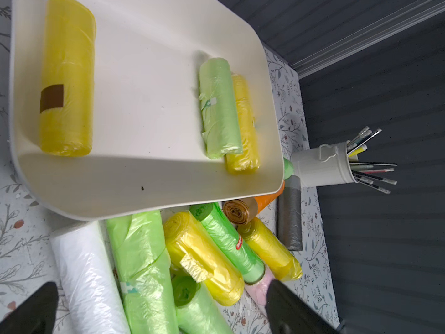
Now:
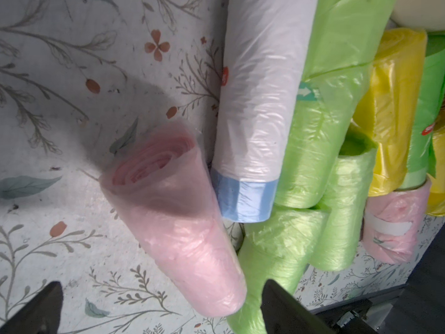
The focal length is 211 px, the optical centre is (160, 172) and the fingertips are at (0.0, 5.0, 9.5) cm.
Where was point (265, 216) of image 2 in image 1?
out of view
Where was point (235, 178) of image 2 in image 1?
out of view
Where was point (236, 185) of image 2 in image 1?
out of view
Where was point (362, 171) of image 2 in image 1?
[202, 305]
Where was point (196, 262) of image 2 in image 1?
out of view
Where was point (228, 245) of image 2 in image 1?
out of view
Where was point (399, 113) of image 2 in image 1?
[203, 259]
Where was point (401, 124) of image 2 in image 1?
[210, 262]
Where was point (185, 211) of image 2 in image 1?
out of view
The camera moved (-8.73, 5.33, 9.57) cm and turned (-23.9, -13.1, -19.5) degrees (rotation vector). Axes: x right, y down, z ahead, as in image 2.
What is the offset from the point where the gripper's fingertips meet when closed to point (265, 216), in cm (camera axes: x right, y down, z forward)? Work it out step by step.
In image 1: out of view, so can't triangulate
Depth: about 14.0 cm
Right of the camera: about 7.0 cm
Down from the camera: about 2.7 cm
From the fingertips = (right, down, depth) - fingertips = (7.0, 2.7, 14.0) - (0.0, 5.0, 9.5) = (7.0, -2.3, 4.5) cm
Between the fingers? no
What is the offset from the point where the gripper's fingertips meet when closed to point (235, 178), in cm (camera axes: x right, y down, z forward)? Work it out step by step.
In image 1: out of view, so can't triangulate
Depth: about 12.8 cm
Right of the camera = (x - centre x) * depth / focal length = (235 - 160) * 12.8 / 211 = 4.5 cm
Down from the camera = (y - centre y) * depth / focal length = (178 - 172) * 12.8 / 211 = 0.4 cm
From the fingertips = (right, down, depth) - fingertips = (4.5, 0.4, 12.8) - (0.0, 5.0, 9.5) = (4.5, -4.6, 3.3) cm
Between the fingers? no
